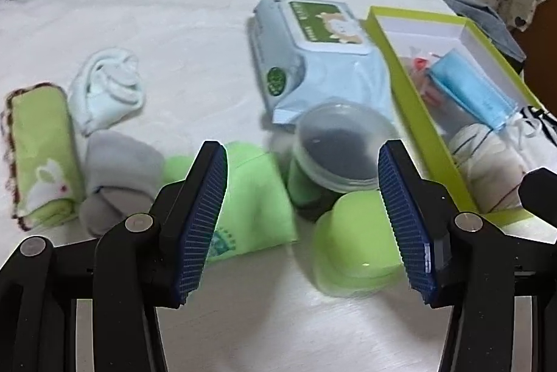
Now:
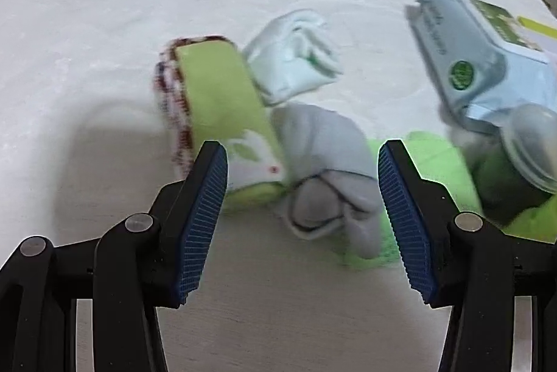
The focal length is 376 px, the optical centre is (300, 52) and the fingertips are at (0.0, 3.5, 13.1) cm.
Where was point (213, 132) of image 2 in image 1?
[29, 162]
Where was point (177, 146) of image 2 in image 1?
[8, 176]
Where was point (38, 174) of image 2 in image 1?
out of view
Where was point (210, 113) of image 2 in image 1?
[28, 148]
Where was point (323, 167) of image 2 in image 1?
[100, 184]
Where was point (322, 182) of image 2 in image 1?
[99, 196]
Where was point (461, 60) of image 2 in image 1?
[273, 66]
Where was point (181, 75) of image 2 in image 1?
[11, 120]
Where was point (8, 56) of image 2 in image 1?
out of view
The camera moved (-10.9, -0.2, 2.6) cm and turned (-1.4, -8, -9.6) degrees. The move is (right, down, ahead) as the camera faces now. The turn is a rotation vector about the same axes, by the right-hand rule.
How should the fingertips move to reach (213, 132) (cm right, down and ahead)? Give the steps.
In image 1: (29, 162)
Lens distortion: too large to triangulate
Depth by eye ≈ 18.1 cm
Right of the camera ≈ -4.3 cm
Down from the camera ≈ 4.0 cm
Offset = (right, down, depth) - fingertips = (-4.3, 4.0, 18.1) - (0.0, 3.5, 13.1) = (-4.3, 0.5, 5.0) cm
Is that point where the fingertips would close? no
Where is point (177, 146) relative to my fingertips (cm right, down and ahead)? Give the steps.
In image 1: (8, 176)
Lens distortion: too large to triangulate
Depth by eye ≈ 17.9 cm
Right of the camera ≈ -6.2 cm
Down from the camera ≈ 4.7 cm
Offset = (right, down, depth) - fingertips = (-6.2, 4.7, 17.9) - (0.0, 3.5, 13.1) = (-6.2, 1.2, 4.8) cm
Is that point where the fingertips would close? no
